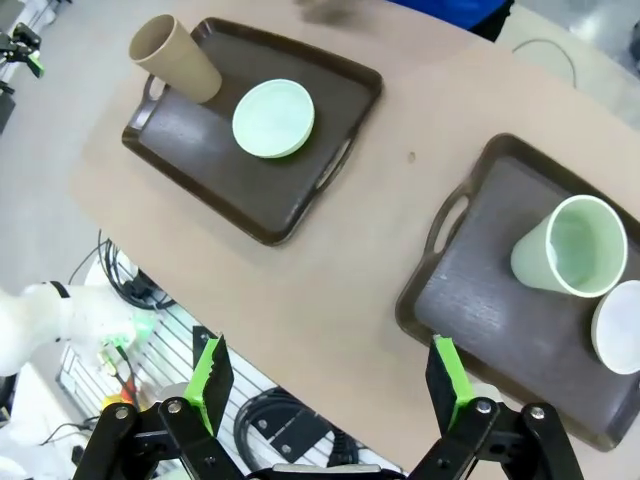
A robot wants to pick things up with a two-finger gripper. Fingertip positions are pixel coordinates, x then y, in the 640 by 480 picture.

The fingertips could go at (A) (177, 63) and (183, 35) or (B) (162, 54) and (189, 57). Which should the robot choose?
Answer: B

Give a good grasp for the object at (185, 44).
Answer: [[148, 76], [188, 27]]

